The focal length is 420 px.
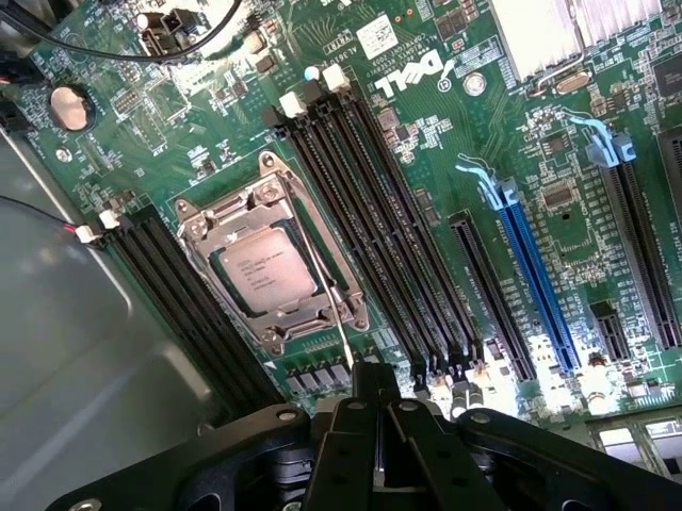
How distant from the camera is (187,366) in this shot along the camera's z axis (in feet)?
0.883

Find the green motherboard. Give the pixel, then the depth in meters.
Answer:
[427, 117], 0.171 meters

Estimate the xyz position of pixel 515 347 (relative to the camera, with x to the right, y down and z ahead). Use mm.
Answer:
(82, 41, 196)

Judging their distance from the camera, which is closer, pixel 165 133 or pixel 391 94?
pixel 391 94

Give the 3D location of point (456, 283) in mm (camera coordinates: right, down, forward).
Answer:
(55, 11, 200)

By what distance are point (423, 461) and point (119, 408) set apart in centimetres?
19.8

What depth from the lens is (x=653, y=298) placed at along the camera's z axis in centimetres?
17.5

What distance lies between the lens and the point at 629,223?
0.532ft

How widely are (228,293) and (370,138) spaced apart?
0.113 metres

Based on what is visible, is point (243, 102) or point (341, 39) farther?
point (243, 102)

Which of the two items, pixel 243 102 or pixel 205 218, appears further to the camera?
pixel 205 218

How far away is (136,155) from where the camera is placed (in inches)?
8.31

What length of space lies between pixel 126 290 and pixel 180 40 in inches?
5.64

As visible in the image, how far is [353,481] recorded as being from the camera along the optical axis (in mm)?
75

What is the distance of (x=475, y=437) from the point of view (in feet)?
0.320

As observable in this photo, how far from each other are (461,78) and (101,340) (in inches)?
8.62

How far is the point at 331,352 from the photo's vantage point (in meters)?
0.236

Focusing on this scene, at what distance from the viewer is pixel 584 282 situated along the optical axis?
0.185 meters
